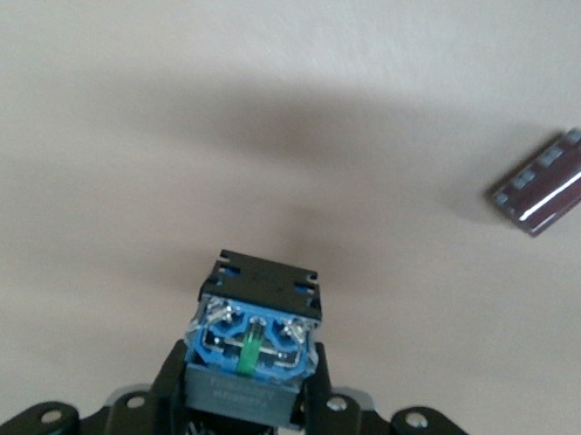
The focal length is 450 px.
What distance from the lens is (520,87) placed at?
226 millimetres

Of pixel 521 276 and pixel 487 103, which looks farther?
pixel 521 276

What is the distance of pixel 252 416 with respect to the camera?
137 millimetres

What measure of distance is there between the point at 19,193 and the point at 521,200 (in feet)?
0.90

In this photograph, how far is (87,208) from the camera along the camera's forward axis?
0.26 metres

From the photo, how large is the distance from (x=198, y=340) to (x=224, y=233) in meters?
0.13

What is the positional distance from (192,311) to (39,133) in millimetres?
135

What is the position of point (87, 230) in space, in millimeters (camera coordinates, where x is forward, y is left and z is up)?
(265, 120, -8)

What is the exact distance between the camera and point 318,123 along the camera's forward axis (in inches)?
9.36

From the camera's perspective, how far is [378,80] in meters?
0.23

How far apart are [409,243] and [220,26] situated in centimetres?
15.4

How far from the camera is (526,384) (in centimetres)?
27.7

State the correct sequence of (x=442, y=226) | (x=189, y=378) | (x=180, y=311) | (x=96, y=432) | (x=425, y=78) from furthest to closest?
(x=180, y=311) → (x=442, y=226) → (x=425, y=78) → (x=189, y=378) → (x=96, y=432)

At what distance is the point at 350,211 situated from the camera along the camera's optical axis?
25.1 centimetres

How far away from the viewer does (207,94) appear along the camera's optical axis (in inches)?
9.32

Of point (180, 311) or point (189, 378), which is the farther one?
point (180, 311)

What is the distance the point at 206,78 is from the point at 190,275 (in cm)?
11.4

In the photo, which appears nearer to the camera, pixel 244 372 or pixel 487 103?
pixel 244 372

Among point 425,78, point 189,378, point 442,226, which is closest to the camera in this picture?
point 189,378

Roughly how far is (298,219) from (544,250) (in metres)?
0.14

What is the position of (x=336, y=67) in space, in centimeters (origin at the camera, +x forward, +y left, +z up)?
(22.8, -2.3, 7.7)

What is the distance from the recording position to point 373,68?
0.746 feet

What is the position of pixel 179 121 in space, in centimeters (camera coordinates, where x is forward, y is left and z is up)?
(24.2, 6.0, 5.2)
